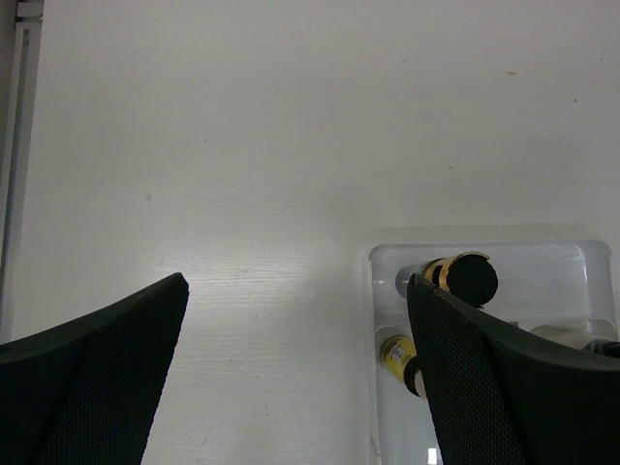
1. Looking at this photo, what's the depth of the spot at pixel (375, 71)? I need it in cm.
48.3 cm
2. Compare the depth of the spot at pixel (602, 194) and the spot at pixel (53, 422). Which is farther?
The spot at pixel (602, 194)
3. camera to the spot at pixel (361, 100) distance pls
I need it in cm.
47.8 cm
4. Tell me: the spot at pixel (595, 351) or the spot at pixel (517, 59), which is nearer the camera?
The spot at pixel (595, 351)
